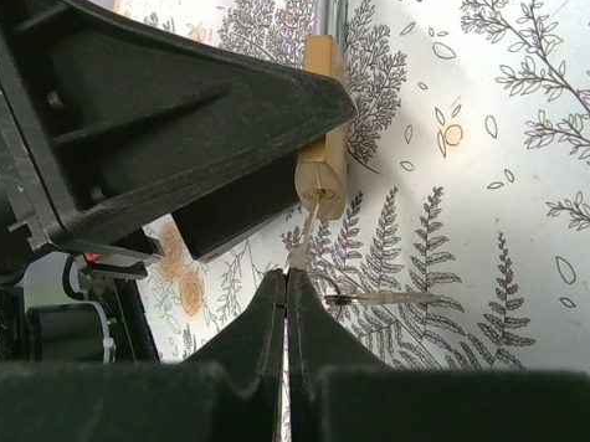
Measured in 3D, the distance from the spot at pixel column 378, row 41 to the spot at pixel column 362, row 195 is 64 mm.
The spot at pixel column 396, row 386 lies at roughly 33 mm from the camera.
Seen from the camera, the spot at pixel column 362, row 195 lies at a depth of 203 mm.
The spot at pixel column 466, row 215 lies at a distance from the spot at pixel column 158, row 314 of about 238 mm.
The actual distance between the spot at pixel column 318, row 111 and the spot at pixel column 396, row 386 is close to 112 mm.
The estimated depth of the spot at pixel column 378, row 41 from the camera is 201 mm.
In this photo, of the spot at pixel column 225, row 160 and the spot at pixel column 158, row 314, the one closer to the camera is the spot at pixel column 225, row 160.
